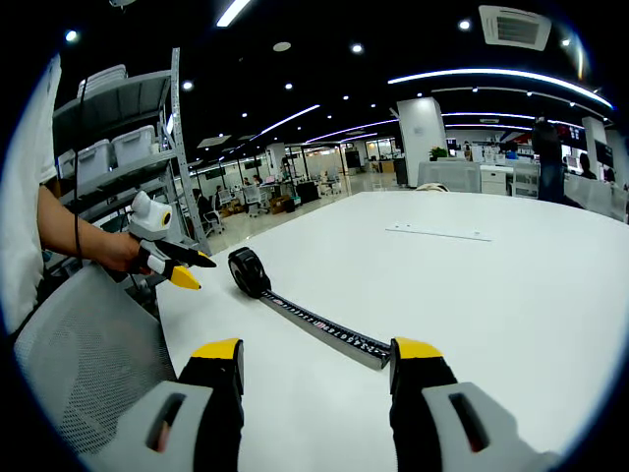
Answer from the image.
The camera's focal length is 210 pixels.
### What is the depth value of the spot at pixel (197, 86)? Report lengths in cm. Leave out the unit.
218.9

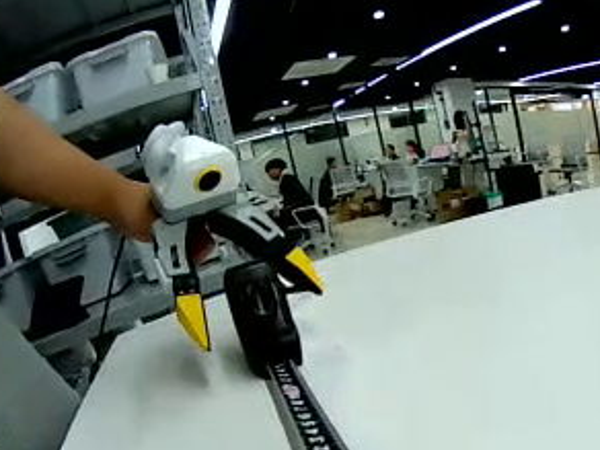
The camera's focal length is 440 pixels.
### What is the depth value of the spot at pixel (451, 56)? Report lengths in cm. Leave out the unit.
586.6

